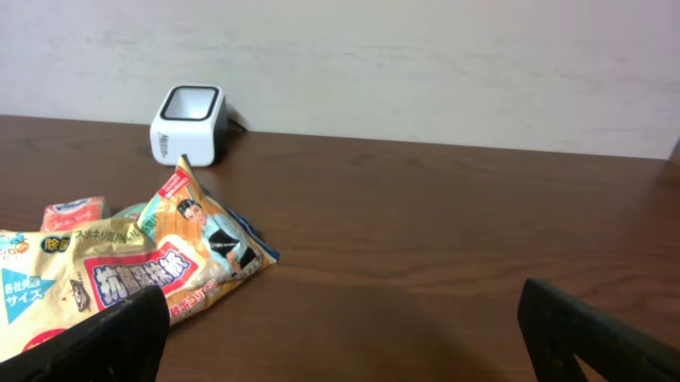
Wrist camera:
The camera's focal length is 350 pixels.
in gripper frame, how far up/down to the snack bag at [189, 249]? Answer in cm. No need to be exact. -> 9 down
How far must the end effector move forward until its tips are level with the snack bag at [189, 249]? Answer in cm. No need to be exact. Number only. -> 16
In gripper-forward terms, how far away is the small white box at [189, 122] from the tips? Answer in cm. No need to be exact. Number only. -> 39
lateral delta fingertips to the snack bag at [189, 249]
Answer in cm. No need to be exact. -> 12 left
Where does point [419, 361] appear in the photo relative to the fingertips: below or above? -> below
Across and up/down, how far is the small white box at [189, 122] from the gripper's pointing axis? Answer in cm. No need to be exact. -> 20 left; 4 down
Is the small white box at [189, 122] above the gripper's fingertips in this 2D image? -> yes
